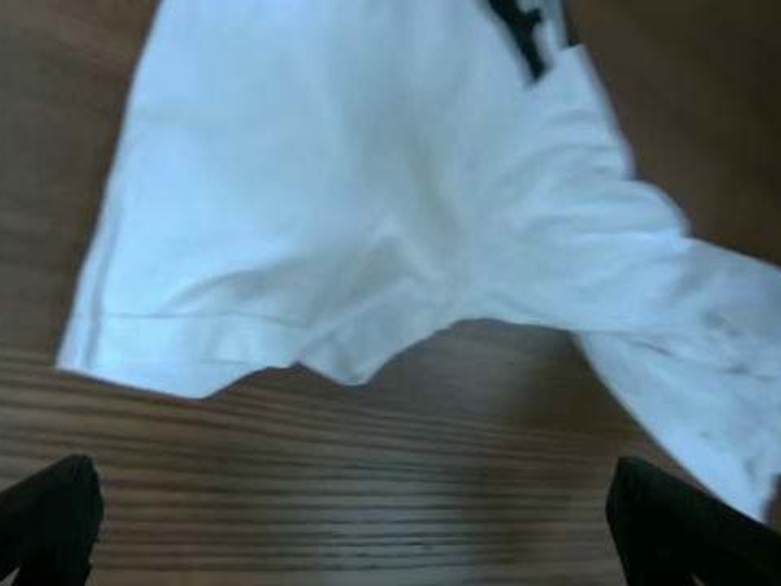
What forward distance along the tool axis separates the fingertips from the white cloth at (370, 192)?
Approximately 19.4 cm.

